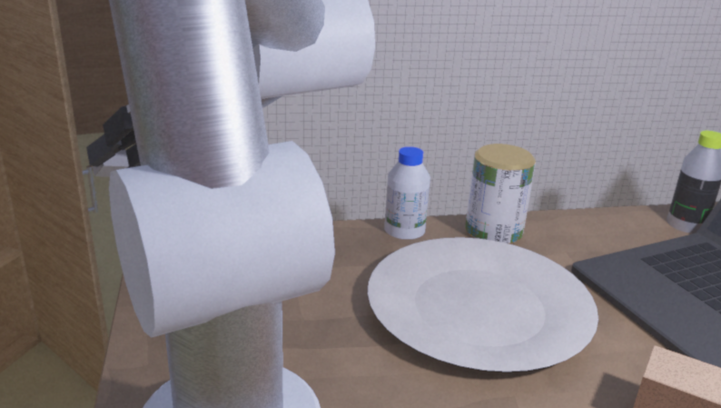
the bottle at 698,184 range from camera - 89.2 cm
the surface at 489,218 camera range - 85.3 cm
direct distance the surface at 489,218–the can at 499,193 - 3.7 cm
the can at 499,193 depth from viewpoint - 83.5 cm
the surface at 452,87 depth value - 124.4 cm
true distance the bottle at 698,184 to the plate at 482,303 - 35.9 cm
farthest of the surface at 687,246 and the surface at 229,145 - The surface at 687,246
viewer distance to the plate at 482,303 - 75.1 cm
